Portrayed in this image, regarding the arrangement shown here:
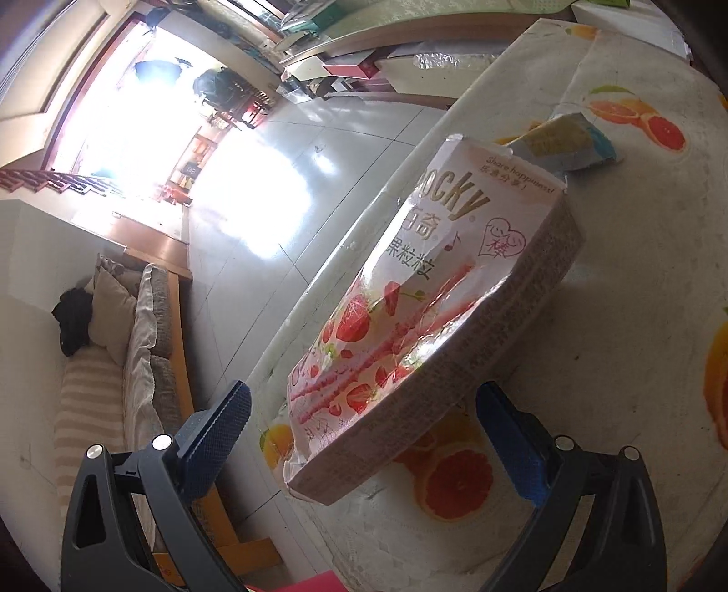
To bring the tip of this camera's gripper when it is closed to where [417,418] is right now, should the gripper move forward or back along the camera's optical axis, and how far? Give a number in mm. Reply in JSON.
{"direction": "back", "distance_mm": 30}

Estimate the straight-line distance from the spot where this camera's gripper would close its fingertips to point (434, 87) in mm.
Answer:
878

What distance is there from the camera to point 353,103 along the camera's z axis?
1210mm

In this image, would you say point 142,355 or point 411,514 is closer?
point 411,514

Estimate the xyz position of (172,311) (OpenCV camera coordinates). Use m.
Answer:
(-1.101, 0.026, 1.334)

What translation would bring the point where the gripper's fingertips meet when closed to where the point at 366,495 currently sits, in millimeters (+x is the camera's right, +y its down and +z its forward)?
(2, 89, 23)

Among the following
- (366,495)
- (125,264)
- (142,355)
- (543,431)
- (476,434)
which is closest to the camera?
(543,431)

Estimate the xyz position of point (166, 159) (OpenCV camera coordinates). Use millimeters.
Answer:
(-2906, -2159, 2918)

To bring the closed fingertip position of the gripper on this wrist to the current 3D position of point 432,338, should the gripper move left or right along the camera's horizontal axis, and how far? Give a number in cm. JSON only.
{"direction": "right", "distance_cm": 2.3}

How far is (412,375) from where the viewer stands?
9.1 cm

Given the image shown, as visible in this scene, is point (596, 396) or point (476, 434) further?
point (476, 434)

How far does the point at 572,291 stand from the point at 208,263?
1907 mm

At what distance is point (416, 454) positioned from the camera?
5.73 inches

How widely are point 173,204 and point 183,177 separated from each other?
1.12 m

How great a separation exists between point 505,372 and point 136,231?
8.251 feet

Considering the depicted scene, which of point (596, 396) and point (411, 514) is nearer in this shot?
point (596, 396)

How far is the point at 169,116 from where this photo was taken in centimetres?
249.4

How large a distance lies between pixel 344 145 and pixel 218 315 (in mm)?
1028

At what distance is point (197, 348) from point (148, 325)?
34.8 centimetres

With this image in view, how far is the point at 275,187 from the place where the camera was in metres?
1.35

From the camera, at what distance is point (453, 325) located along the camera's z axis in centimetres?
8.7

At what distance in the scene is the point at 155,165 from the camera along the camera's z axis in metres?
2.84

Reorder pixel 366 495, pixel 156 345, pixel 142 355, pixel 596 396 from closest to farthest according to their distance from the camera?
pixel 596 396
pixel 366 495
pixel 142 355
pixel 156 345

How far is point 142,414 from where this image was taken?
2.387 ft

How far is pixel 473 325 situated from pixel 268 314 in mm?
1023

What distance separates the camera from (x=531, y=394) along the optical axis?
0.12 m

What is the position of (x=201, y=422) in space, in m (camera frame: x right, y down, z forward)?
(-0.054, 0.039, 0.076)
